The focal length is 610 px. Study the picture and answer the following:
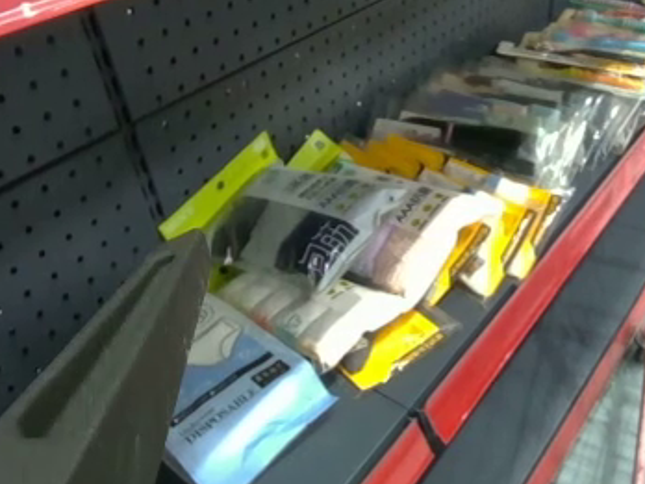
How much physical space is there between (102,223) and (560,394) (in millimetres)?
678

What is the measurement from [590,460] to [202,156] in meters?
0.749

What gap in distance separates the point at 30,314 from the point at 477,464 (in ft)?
1.911

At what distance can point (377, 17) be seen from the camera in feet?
2.463

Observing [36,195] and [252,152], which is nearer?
[36,195]

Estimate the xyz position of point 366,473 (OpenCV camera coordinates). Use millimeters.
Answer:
(34, 171, 448)

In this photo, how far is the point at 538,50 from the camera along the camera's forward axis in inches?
35.73

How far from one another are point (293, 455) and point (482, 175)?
343 mm

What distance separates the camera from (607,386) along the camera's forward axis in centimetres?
96.1

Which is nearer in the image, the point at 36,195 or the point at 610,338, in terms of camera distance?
the point at 36,195

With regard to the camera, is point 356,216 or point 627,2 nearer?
point 356,216

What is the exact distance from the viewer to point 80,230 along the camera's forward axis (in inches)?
21.97

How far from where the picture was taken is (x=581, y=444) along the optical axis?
0.936 metres

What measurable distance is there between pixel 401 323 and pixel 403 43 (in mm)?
419

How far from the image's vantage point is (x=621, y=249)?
43.25 inches

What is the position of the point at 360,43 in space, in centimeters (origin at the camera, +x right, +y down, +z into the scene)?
(4.9, -23.2, 74.6)

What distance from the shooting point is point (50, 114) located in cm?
50.9

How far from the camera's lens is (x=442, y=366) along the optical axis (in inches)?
20.00

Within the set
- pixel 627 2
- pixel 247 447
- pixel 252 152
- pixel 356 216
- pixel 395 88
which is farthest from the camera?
pixel 627 2

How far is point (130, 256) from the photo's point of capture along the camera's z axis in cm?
60.6

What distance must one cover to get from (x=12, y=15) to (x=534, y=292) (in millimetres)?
523

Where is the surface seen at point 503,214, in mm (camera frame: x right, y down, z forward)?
(174, -27, 578)

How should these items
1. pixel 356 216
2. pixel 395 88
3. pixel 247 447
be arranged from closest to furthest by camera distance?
pixel 247 447
pixel 356 216
pixel 395 88
